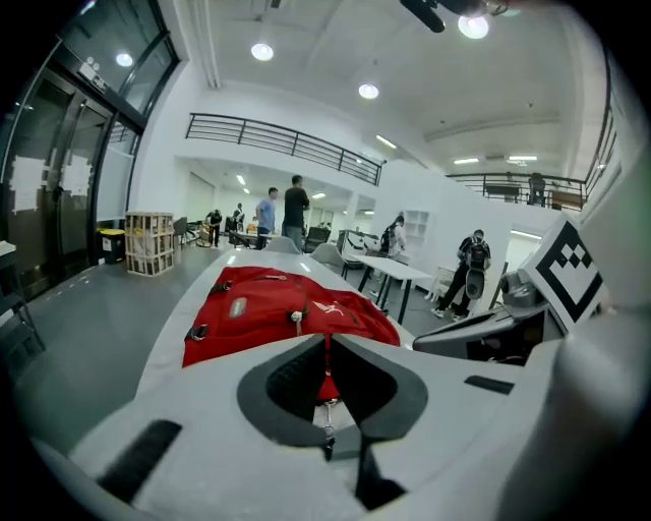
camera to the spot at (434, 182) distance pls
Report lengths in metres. 3.075 m
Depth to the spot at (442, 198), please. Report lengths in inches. 114.8 in
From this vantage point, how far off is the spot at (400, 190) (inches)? 153.5 in
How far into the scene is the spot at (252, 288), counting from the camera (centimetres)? 27.2 cm
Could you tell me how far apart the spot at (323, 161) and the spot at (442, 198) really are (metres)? 3.342 m
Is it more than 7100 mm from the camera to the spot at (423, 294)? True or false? false
